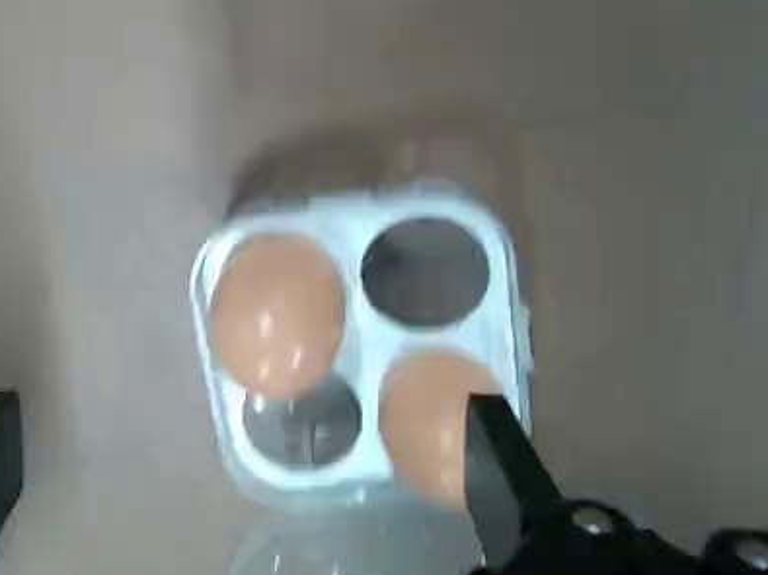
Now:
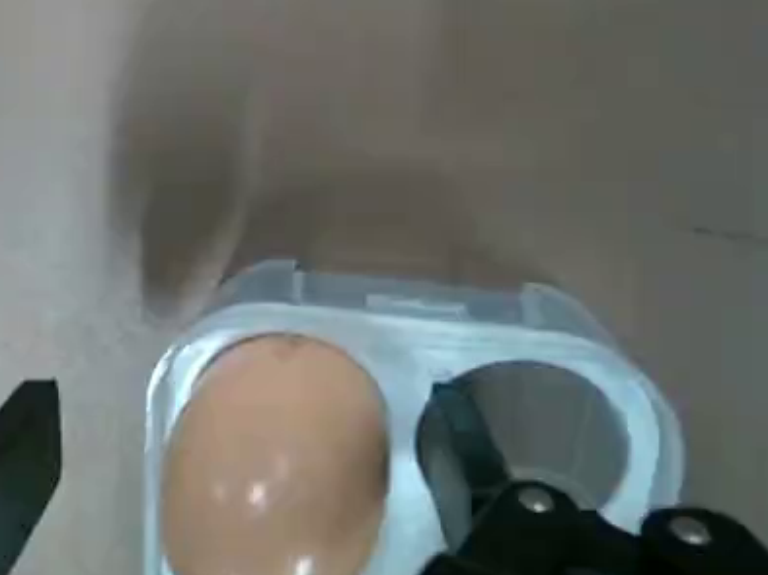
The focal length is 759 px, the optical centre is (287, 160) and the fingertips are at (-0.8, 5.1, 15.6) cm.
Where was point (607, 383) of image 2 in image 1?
[468, 220]
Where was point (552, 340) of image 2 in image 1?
[431, 200]
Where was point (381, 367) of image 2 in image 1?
[329, 240]
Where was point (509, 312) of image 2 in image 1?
[403, 189]
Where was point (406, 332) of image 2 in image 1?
[340, 215]
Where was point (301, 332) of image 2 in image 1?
[278, 226]
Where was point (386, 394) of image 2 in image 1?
[336, 255]
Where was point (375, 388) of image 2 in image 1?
[328, 254]
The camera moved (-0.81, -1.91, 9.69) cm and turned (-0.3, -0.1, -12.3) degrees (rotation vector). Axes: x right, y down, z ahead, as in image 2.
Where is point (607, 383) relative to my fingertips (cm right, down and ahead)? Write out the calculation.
In image 1: (468, 220)
Lens distortion: small
Without the rotation = (468, 220) rotated by (0.3, 0.1, 12.3) degrees = (453, 253)
Disparity in x = 453 − 607 = -154 px
Pixels from centre = 453 − 287 = 166 px
Depth = (focal length × move right − pixels from centre × move ahead) ÷ disparity = (759 × (-0.81) − 166 × 9.69) ÷ (-154) = (-614.79 − 1608.54) ÷ (-154) = -2223.33 ÷ (-154) = 14.4 cm
Right of the camera = (x − centre x) × depth ÷ focal length = (607 − 287) × 14.4 ÷ 759 = 6.1 cm
Down from the camera = (y − centre y) × depth ÷ focal length = (383 − 160) × 14.4 ÷ 759 = 4.2 cm
From the fingertips = (right, down, depth) − fingertips = (6.1, 4.2, 14.4) − (-0.8, 5.1, 15.6) = (6.9, -0.9, -1.2) cm
If I closed now, would that point be between the fingertips? no
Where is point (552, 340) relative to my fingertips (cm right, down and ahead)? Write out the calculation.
In image 1: (431, 200)
Lens distortion: small
Without the rotation = (431, 200) rotated by (0.3, 0.1, 12.3) degrees = (421, 226)
Disparity in x = 421 − 552 = -131 px
Pixels from centre = 421 − 287 = 134 px
Depth = (focal length × move right − pixels from centre × move ahead) ÷ disparity = (759 × (-0.81) − 134 × 9.69) ÷ (-131) = (-614.79 − 1298.46) ÷ (-131) = -1913.25 ÷ (-131) = 14.6 cm
Right of the camera = (x − centre x) × depth ÷ focal length = (552 − 287) × 14.6 ÷ 759 = 5.1 cm
Down from the camera = (y − centre y) × depth ÷ focal length = (340 − 160) × 14.6 ÷ 759 = 3.5 cm
From the fingertips = (right, down, depth) − fingertips = (5.1, 3.5, 14.6) − (-0.8, 5.1, 15.6) = (5.9, -1.6, -1.0) cm
If I closed now, would that point be between the fingertips? no
